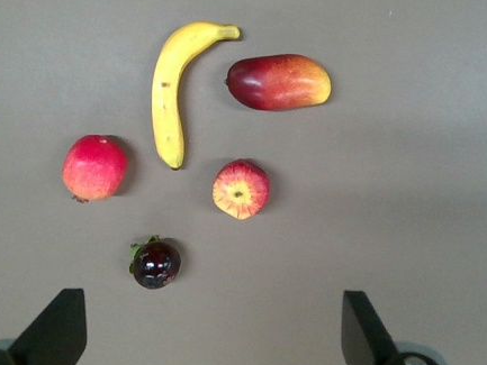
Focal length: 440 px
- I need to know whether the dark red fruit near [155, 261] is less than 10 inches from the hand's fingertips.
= No.
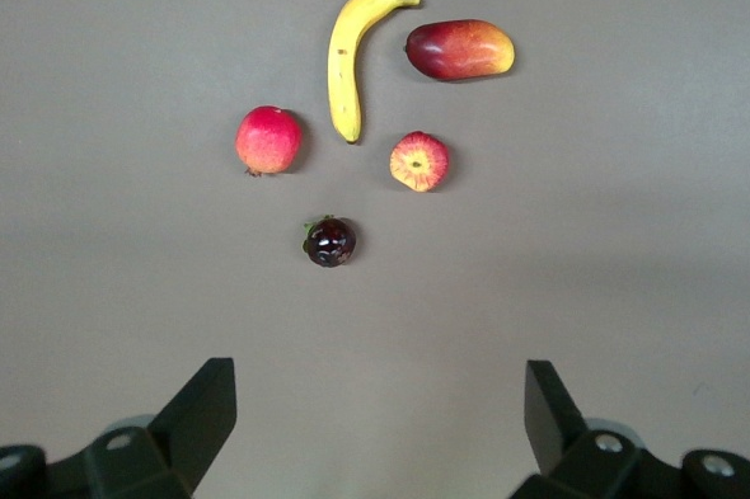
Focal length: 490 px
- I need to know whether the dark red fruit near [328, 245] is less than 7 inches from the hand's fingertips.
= No.
